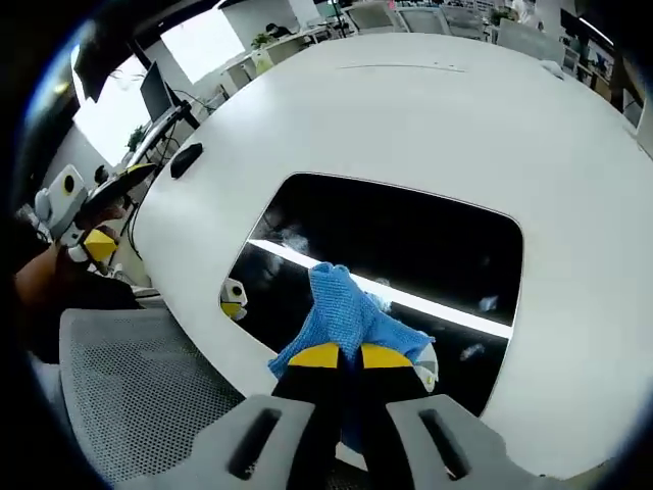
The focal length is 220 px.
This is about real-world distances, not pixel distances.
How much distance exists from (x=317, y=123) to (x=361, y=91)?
0.350ft

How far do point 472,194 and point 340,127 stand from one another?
18.0 cm

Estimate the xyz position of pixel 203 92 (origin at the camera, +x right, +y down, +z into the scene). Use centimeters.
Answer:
(-258.5, -301.2, 274.1)

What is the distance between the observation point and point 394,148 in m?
0.199

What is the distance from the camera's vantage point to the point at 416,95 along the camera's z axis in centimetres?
24.1

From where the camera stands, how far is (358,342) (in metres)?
0.095

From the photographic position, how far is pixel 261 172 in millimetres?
249

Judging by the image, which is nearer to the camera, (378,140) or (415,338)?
(415,338)

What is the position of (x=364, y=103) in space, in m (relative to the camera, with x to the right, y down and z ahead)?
(0.041, -0.208, 0.259)

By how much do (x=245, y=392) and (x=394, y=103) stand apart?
0.370 meters

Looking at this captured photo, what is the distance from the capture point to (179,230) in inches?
10.49

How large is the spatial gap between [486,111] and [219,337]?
40.8cm

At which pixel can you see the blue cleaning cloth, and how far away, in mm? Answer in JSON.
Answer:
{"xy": [348, 314], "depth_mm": 97}

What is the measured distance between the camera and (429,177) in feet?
0.562

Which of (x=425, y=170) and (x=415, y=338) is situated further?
(x=425, y=170)

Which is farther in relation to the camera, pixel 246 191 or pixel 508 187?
pixel 246 191

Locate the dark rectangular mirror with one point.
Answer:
[408, 240]

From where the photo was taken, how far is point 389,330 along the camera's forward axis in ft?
0.337

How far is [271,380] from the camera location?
0.136 m
